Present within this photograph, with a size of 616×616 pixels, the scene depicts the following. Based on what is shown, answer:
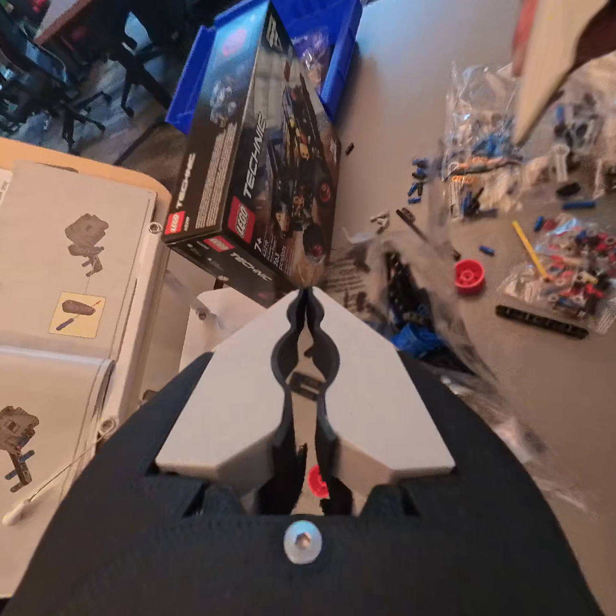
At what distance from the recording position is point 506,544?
5.1cm

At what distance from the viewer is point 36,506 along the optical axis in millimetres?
236

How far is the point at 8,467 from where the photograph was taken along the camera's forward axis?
234 millimetres

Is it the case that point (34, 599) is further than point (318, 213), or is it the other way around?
point (318, 213)

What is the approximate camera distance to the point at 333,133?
0.457 meters

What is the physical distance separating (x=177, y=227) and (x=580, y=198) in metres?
0.380

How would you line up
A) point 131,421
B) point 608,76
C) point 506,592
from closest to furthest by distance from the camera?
1. point 506,592
2. point 131,421
3. point 608,76

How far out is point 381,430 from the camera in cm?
7.0

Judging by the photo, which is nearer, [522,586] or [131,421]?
[522,586]

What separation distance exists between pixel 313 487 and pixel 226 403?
293mm

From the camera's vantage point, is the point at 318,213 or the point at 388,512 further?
the point at 318,213

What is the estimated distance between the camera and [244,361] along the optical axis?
9.1 centimetres

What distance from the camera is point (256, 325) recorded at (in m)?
0.107

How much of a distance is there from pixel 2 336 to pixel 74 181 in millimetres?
164

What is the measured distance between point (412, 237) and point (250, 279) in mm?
199

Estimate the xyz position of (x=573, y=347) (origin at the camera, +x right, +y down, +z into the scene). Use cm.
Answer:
(23.2, 3.4, 27.4)

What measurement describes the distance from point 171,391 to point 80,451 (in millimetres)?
245

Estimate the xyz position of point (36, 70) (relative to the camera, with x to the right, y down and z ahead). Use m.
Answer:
(-2.170, -1.895, 2.603)

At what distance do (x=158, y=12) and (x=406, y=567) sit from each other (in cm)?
357.6

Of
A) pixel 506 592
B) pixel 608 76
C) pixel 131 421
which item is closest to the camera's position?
pixel 506 592

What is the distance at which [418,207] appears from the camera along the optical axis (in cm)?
39.1

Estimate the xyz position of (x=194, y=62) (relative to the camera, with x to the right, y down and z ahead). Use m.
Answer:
(-0.207, -0.449, 0.598)

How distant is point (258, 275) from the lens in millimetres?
320
